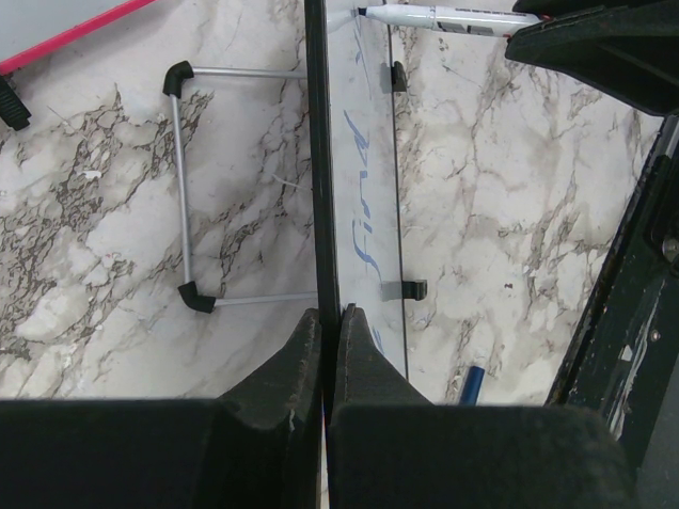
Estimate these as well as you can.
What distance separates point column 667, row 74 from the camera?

about 7.1 inches

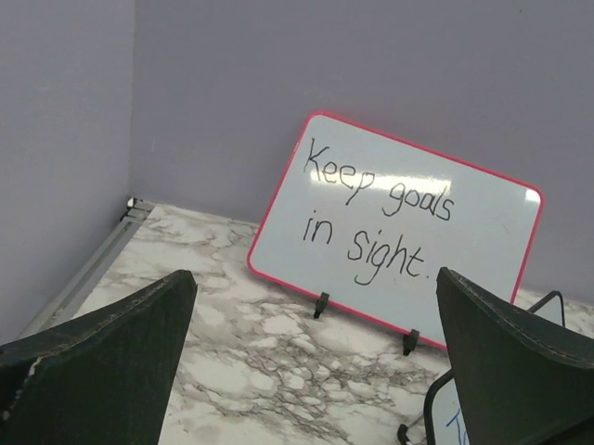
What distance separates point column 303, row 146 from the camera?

about 27.0 inches

